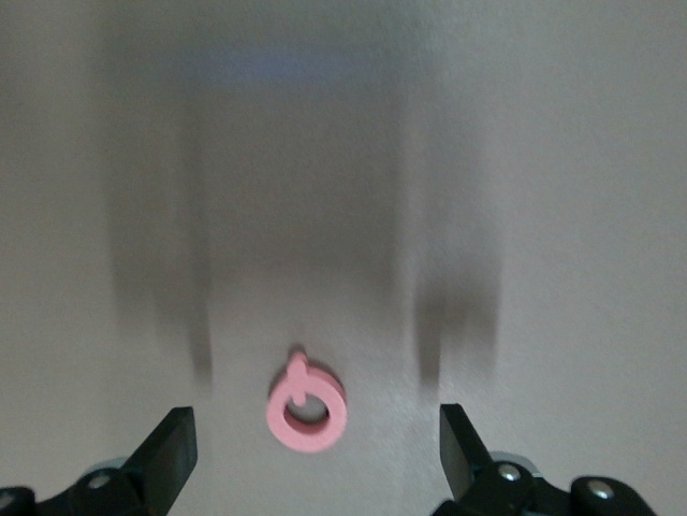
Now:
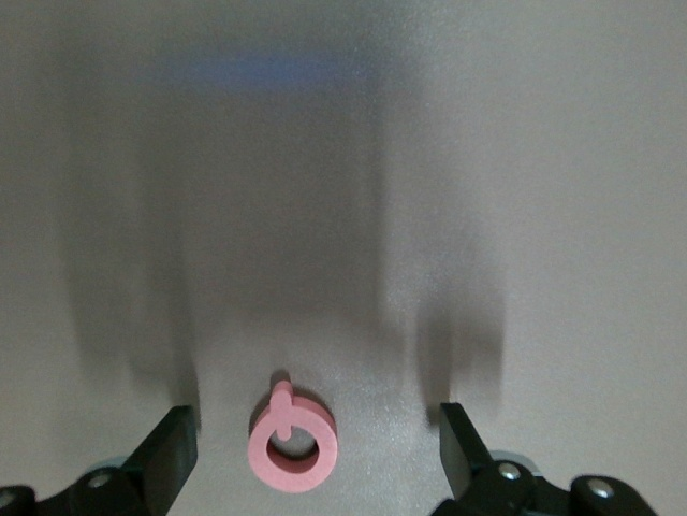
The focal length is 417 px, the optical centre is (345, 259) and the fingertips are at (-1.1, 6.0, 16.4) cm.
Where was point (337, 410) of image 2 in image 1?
[347, 381]
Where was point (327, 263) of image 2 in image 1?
[342, 249]
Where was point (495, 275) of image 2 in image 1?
[495, 264]
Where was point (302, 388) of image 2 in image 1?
[316, 360]
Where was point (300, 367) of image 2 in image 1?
[314, 341]
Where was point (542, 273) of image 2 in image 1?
[539, 263]
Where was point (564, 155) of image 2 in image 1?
[563, 154]
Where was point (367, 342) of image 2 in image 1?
[376, 322]
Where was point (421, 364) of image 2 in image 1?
[424, 345]
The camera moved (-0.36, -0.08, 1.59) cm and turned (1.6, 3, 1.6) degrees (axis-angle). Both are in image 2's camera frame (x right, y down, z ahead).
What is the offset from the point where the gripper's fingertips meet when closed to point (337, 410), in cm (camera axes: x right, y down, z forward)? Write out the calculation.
Same point in image 1: (347, 381)
Lens distortion: small, but the parallax is too slight for a reliable depth
Depth by eye ≈ 15.3 cm
Right of the camera = (x - centre x) * depth / focal length = (337 - 345) * 15.3 / 417 = -0.3 cm
Down from the camera = (y - centre y) * depth / focal length = (410 - 259) * 15.3 / 417 = 5.5 cm
From the fingertips = (right, down, depth) - fingertips = (-0.3, 5.5, 15.3) - (-1.1, 6.0, 16.4) = (0.8, -0.5, -1.1) cm
Would the fingertips close on that exact spot? yes
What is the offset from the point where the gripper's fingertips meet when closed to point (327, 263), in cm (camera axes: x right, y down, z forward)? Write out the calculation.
Same point in image 1: (342, 249)
Lens distortion: small
Corrected for the turn = (342, 249) rotated by (-1.6, -3, -1.6) degrees = (320, 261)
Shift in x = 320 - 327 = -7 px, too small to triangulate
Depth by eye ≈ 14.8 cm
Right of the camera = (x - centre x) * depth / focal length = (327 - 345) * 14.8 / 417 = -0.6 cm
Down from the camera = (y - centre y) * depth / focal length = (263 - 259) * 14.8 / 417 = 0.1 cm
From the fingertips = (right, down, depth) - fingertips = (-0.6, 0.1, 14.8) - (-1.1, 6.0, 16.4) = (0.5, -5.9, -1.6) cm
Would the fingertips close on that exact spot? no
